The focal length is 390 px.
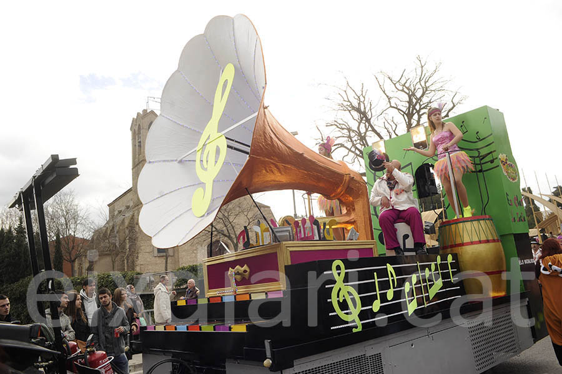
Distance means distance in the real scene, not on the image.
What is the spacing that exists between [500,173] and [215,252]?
448cm

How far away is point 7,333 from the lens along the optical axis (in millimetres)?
2078

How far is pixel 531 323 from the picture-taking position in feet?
17.8

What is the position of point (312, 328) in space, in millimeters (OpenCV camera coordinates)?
(227, 1019, 2820)

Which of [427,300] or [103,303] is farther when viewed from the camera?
[103,303]

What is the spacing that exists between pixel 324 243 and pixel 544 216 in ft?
111

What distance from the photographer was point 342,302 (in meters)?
3.07

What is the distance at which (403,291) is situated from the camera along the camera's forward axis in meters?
3.73

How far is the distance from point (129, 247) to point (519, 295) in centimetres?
3074

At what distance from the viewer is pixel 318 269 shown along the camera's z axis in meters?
2.91

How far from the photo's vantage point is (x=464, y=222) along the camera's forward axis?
5203 mm

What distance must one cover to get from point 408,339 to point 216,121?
2.83 meters

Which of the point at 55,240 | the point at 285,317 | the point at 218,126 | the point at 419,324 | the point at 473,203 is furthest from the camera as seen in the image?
the point at 55,240

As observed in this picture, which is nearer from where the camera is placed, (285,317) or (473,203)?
(285,317)

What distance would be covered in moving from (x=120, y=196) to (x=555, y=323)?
40.8m

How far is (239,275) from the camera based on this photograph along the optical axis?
3.94 m

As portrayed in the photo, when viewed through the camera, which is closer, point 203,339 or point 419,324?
point 203,339

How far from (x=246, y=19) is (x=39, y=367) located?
330cm

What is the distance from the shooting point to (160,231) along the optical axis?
4.41 meters

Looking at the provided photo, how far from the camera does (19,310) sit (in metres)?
17.9

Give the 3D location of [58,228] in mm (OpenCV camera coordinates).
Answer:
(-16720, 3142, 29469)

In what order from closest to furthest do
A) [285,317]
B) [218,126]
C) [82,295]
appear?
[285,317], [218,126], [82,295]

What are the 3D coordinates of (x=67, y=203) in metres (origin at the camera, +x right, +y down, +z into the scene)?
(-17.19, 1.30, 31.53)
